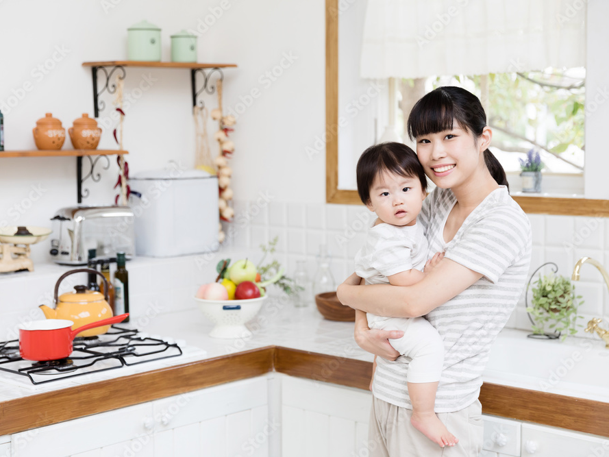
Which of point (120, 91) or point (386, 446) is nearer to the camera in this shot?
point (386, 446)

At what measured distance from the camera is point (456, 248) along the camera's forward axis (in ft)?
5.17

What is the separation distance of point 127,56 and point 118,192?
0.55m

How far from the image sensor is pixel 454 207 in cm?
177

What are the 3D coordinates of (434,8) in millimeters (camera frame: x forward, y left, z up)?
(2735, -473, 799)

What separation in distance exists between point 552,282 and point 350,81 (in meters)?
1.14

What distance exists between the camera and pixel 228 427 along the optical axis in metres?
2.24

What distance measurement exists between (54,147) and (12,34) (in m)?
0.42

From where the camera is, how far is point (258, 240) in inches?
127

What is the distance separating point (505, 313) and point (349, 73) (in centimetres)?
157

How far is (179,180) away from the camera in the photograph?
298cm

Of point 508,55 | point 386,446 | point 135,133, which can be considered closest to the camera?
point 386,446

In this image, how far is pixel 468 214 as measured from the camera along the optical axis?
5.54 feet

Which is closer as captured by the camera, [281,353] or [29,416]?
[29,416]

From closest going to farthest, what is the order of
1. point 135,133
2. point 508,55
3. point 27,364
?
point 27,364 → point 508,55 → point 135,133

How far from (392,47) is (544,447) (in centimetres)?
161

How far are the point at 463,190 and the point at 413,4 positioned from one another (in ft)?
4.35

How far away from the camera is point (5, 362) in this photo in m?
2.03

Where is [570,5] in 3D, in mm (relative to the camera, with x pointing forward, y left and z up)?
(2430, -857, 718)

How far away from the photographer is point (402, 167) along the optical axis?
1.63m

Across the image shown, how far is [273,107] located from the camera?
313 cm

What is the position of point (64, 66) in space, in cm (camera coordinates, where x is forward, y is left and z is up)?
(281, 90, 61)

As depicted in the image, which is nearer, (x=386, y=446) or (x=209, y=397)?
(x=386, y=446)
